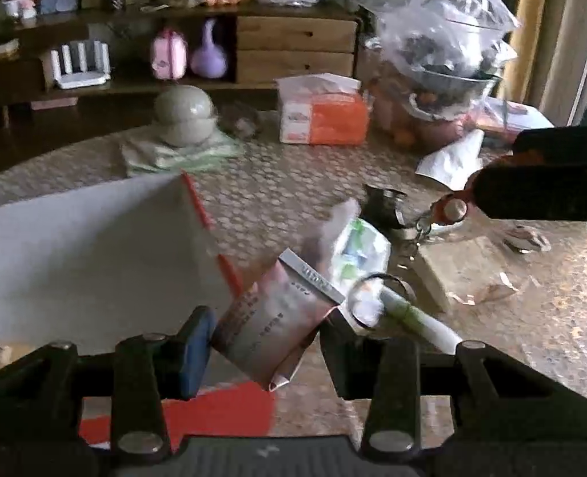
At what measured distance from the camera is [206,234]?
31.0cm

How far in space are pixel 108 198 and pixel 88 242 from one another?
4.9 centimetres

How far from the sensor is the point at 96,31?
163.7 cm

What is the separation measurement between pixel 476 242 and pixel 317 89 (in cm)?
33.2

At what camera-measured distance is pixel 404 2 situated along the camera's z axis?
1.799 feet

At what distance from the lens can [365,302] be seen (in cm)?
35.7

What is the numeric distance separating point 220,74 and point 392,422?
5.962 ft

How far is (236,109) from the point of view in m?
0.654

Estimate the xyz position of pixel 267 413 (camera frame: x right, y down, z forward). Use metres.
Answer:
(-0.016, 0.113, 0.260)

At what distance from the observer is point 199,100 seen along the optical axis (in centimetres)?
56.7

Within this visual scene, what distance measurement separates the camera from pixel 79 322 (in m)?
0.351

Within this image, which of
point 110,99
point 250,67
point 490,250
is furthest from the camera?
point 110,99

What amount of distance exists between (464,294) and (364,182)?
0.237 m

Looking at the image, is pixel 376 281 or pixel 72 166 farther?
pixel 72 166

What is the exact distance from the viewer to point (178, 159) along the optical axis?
0.565 m

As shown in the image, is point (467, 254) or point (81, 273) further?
point (467, 254)

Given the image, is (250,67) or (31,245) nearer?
(31,245)

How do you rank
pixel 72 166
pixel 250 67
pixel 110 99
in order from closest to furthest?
pixel 72 166 → pixel 250 67 → pixel 110 99

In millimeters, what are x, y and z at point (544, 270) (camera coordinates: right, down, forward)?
(311, 43, 464)

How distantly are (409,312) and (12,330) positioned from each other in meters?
0.369

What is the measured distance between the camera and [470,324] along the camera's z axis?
1.292ft

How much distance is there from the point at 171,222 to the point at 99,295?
0.101m

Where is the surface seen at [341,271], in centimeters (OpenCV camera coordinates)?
(4.0, 2.8, 36.0)
